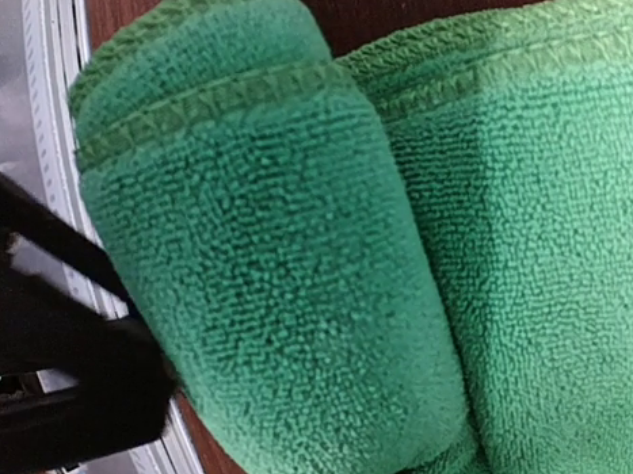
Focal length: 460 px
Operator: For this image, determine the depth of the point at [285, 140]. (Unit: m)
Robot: 0.061
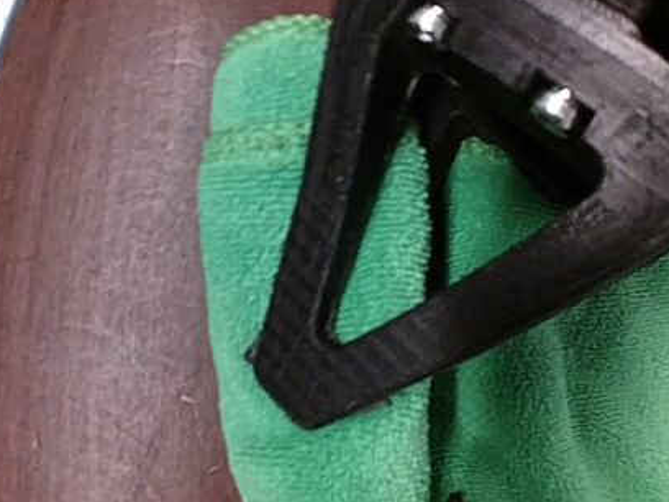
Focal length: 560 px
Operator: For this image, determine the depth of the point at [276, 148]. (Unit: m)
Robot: 0.090
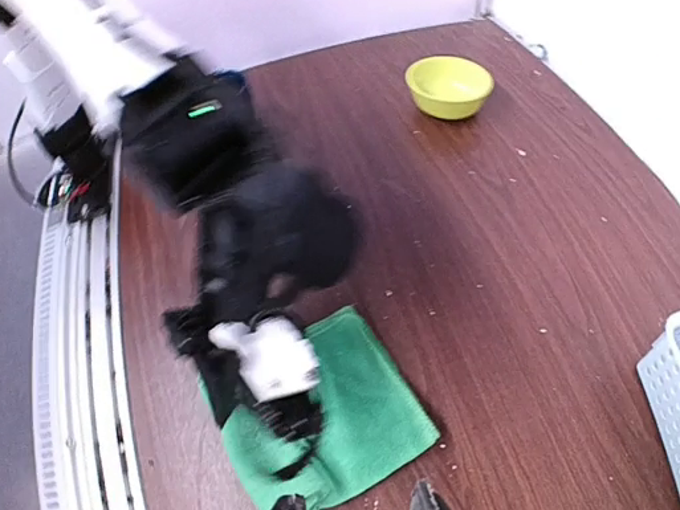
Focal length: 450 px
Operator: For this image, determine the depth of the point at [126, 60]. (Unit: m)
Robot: 0.233
